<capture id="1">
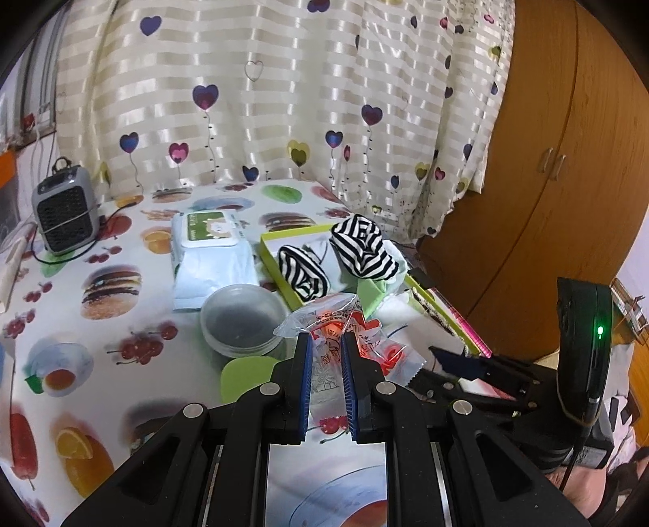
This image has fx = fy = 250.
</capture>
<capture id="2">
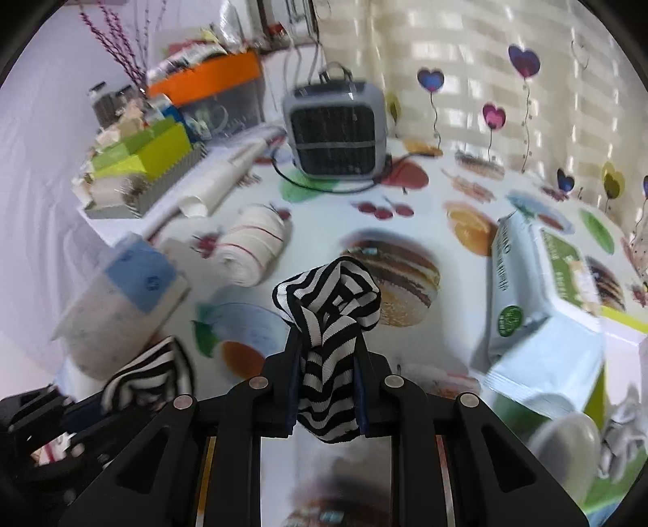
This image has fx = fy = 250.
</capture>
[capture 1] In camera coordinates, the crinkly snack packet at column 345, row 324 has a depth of 13 cm.
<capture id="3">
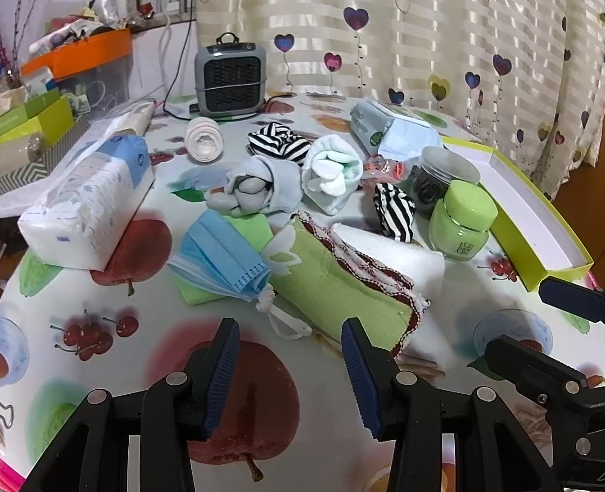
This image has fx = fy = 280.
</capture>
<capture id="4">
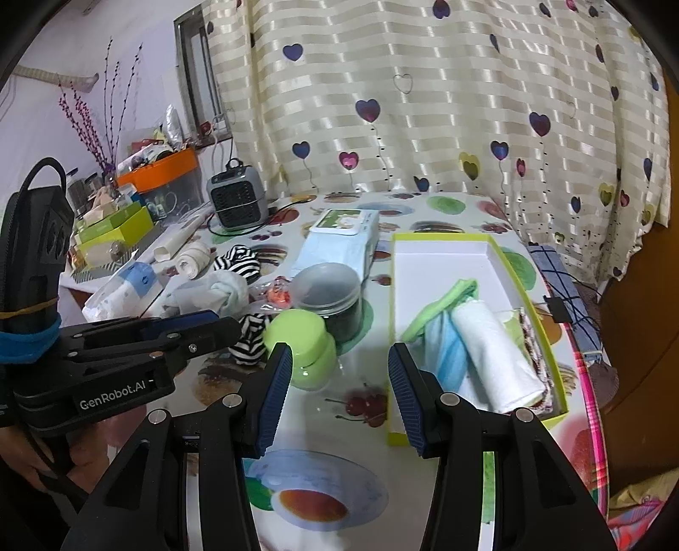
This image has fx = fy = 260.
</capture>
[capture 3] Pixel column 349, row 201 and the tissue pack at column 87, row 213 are 24 cm apart.
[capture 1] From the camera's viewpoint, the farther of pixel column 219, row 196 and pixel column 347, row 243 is pixel column 219, row 196.
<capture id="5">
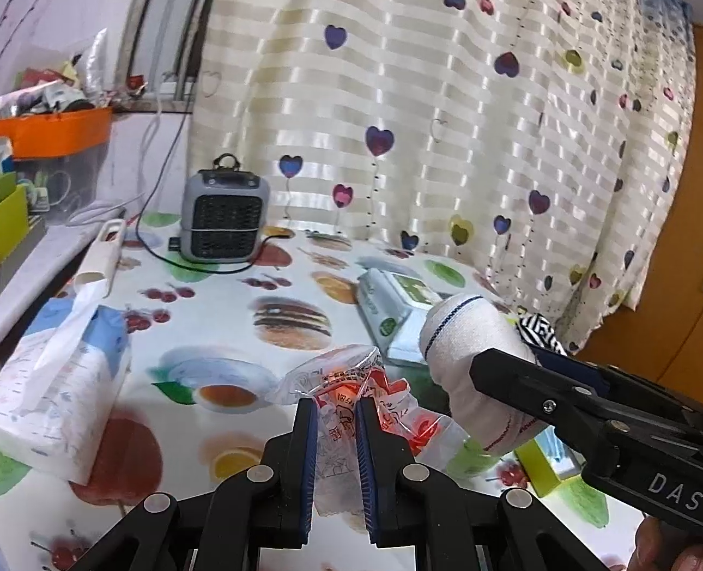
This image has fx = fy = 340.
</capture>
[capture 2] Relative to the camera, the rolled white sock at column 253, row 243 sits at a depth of 19 cm.
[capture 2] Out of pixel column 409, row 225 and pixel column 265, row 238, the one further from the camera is pixel column 409, row 225.
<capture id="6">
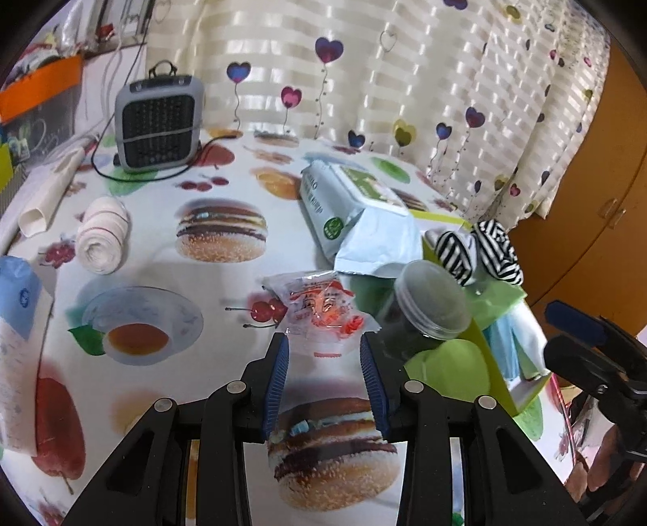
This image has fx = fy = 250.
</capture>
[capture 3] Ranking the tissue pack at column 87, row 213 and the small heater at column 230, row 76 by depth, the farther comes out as the small heater.
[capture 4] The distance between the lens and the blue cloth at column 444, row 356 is 20 cm.
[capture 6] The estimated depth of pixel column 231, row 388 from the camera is 8 cm.
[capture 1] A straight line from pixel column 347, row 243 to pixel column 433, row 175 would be 75 cm long.
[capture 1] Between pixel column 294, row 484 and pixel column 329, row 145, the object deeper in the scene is pixel column 329, row 145.
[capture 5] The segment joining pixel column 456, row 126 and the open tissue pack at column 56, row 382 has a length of 75 cm.
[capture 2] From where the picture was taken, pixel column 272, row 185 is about 33 cm away.
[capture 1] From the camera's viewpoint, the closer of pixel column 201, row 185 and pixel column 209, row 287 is pixel column 209, row 287.
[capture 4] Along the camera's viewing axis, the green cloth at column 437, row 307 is 20 cm out.
